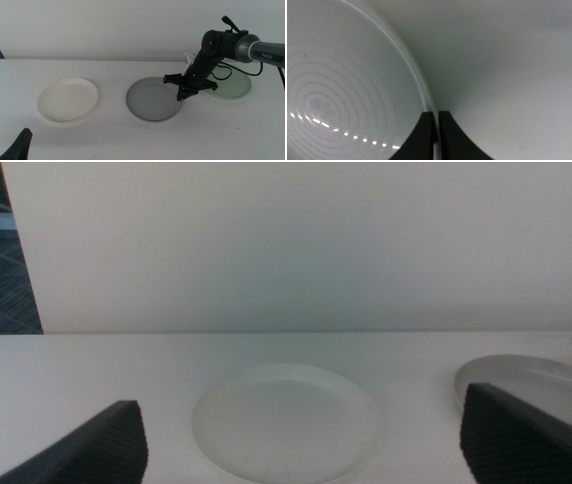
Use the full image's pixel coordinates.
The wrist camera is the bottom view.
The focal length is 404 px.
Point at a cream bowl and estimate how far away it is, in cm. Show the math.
Position in the image: (286, 422)
Edge pixels: (191, 423), (381, 423)
Apparent span = 381 - 191 = 190 px
True span: about 18.6 cm
Depth = focal length * true span / apparent span = 404 * 18.6 / 190 = 39.5 cm
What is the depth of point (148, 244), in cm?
58.0
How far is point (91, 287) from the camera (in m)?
0.600
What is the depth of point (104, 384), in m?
0.460
